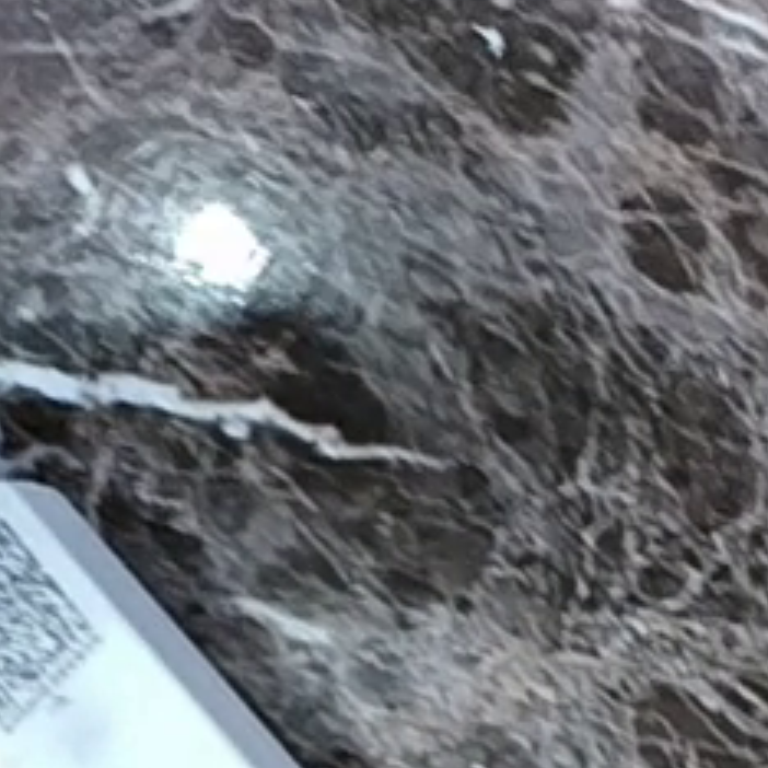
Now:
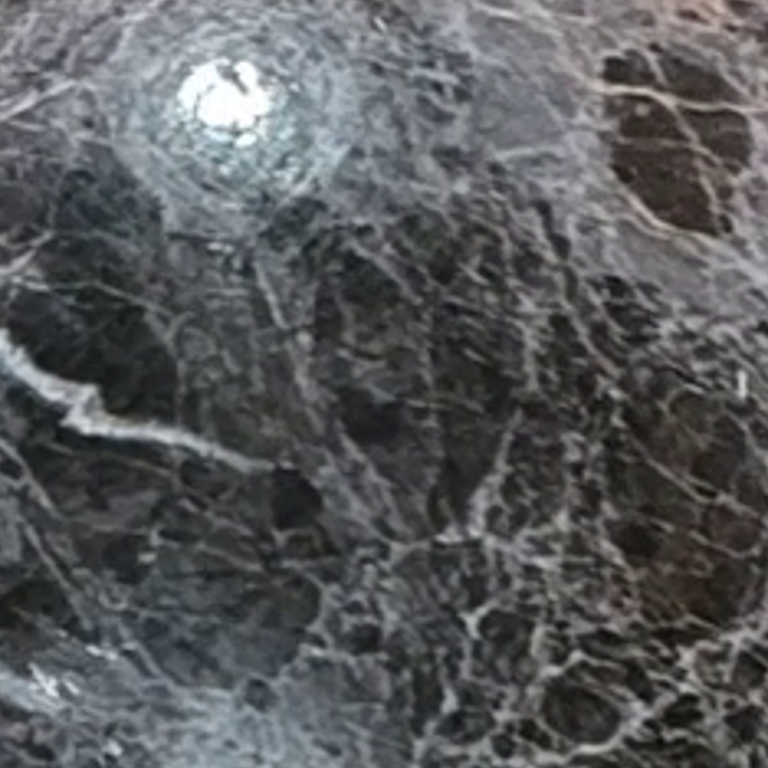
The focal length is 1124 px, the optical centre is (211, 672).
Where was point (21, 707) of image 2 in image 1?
[303, 640]
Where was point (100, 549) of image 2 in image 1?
[350, 529]
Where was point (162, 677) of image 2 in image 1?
[400, 604]
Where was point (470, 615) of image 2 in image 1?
[588, 535]
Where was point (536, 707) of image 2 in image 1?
[635, 584]
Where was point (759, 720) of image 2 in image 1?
[767, 570]
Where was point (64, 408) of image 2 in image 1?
[314, 443]
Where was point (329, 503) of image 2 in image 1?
[494, 480]
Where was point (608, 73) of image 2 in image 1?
[622, 207]
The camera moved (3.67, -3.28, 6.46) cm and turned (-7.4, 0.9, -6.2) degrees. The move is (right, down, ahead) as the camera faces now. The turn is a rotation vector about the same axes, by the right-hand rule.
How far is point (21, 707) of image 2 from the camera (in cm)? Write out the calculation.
Match in image 1: (303, 640)
Lens distortion: small
Without the rotation = (303, 640) rotated by (7.4, -0.9, 6.2) degrees = (297, 503)
Disparity in x = 297 - 21 = 276 px
Pixels from centre = 297 - 211 = 86 px
Depth = (focal length * move right - pixels from centre * move ahead) / disparity = (1124 * 3.67 - 86 * 6.46) / 276 = (4125.08 - 555.56) / 276 = 3569.52 / 276 = 12.9 cm
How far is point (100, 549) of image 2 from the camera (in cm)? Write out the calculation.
Match in image 1: (350, 529)
Lens distortion: small
Without the rotation = (350, 529) rotated by (7.4, -0.9, 6.2) degrees = (358, 394)
Disparity in x = 358 - 100 = 258 px
Pixels from centre = 358 - 211 = 147 px
Depth = (focal length * move right - pixels from centre * move ahead) / disparity = (1124 * 3.67 - 147 * 6.46) / 258 = (4125.08 - 949.62) / 258 = 3175.46 / 258 = 12.3 cm
